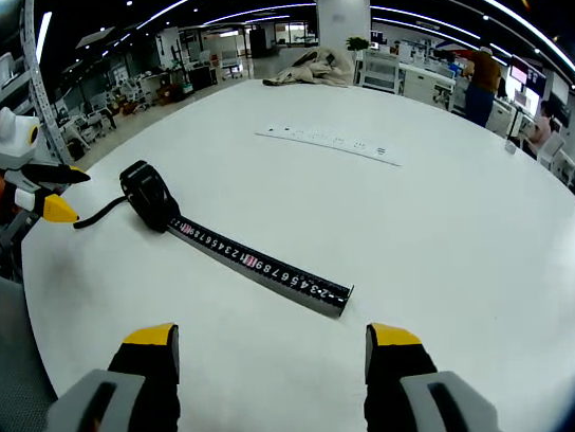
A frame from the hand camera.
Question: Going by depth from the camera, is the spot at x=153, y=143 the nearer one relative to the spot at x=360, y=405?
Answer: No.

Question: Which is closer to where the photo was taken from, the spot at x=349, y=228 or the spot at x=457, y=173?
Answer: The spot at x=349, y=228.

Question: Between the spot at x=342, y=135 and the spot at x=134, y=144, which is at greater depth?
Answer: The spot at x=134, y=144.

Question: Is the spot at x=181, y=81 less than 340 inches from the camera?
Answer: Yes.

